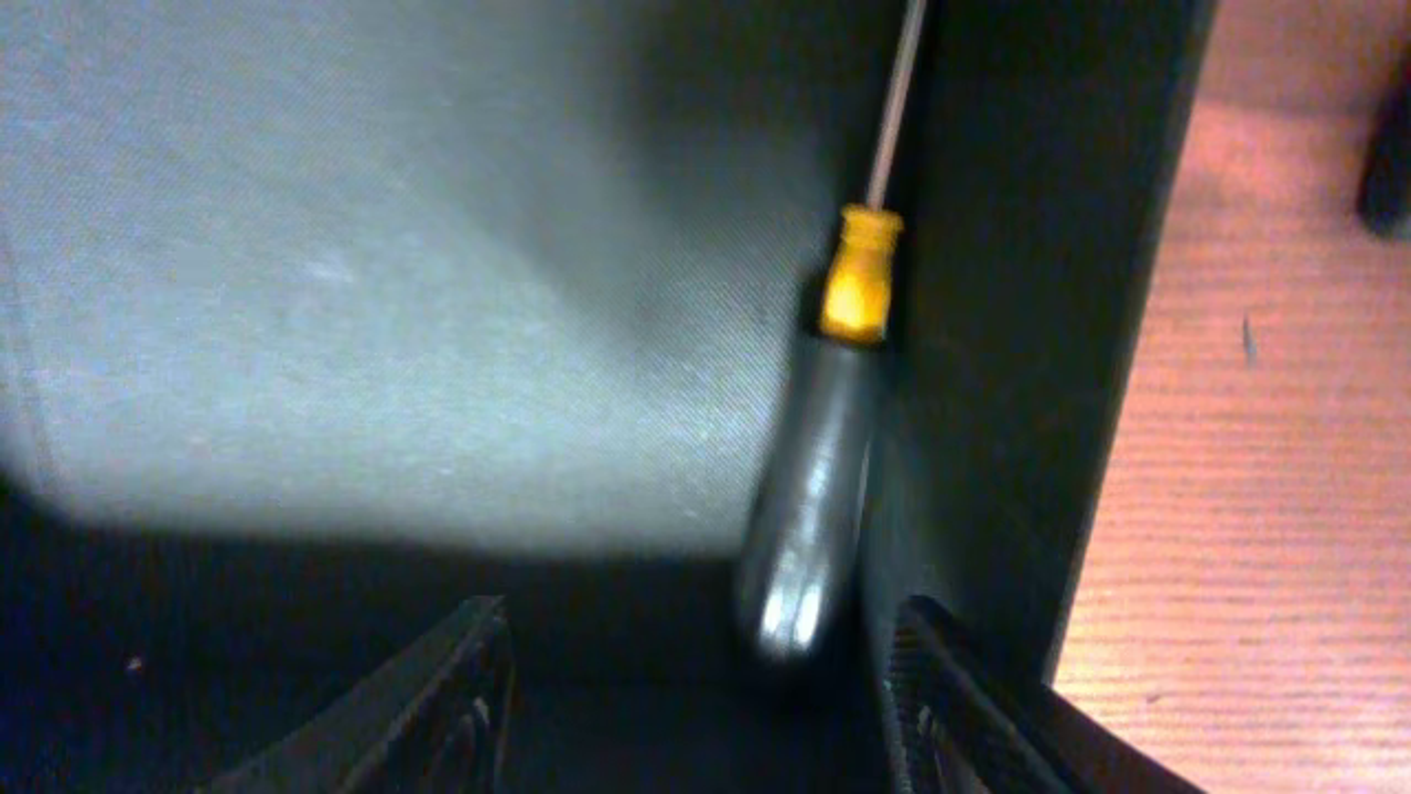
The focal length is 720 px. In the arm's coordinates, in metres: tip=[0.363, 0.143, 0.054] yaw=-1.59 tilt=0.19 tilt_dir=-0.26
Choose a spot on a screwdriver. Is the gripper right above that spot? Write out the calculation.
Screwdriver: pixel (796, 563)
Going straight down, the gripper lands at: (686, 485)
Error right in the image ≈ 0.023 m
Error up in the image ≈ -0.013 m
Image right, in the arm's axes = (cos(yaw), sin(yaw)) = (cos(-1.59), sin(-1.59)) = (-0.019, -1.000)
Image up, in the arm's axes = (-sin(yaw), cos(yaw)) = (1.000, -0.019)
Move = error right × image right + error up × image up = 0.023 × (-0.019, -1.000) + (-0.013) × (1.000, -0.019) = (-0.013, -0.023) m
Target = tip + move = (0.363, 0.143) + (-0.013, -0.023) = (0.350, 0.120) m
Distance to move = √((-0.013)² + (-0.023)²) = 0.026 m
Lined up (within 0.02 m)? 0.026 ≥ 0.02, so no
